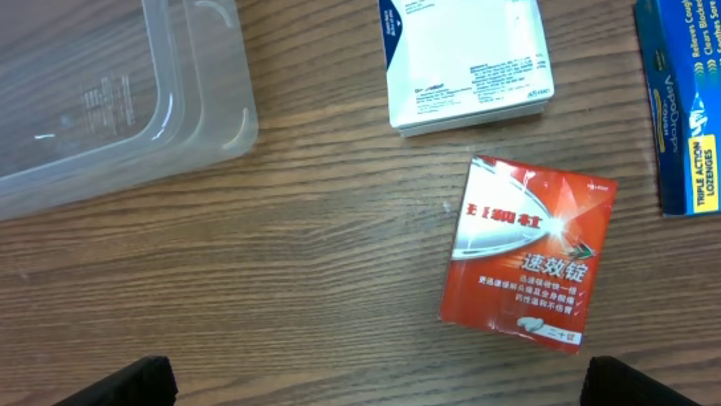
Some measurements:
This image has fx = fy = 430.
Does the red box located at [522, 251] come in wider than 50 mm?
Yes.
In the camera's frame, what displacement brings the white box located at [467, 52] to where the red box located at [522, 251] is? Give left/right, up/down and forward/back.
Right by 27 mm, then down by 97 mm, then forward by 1 mm.
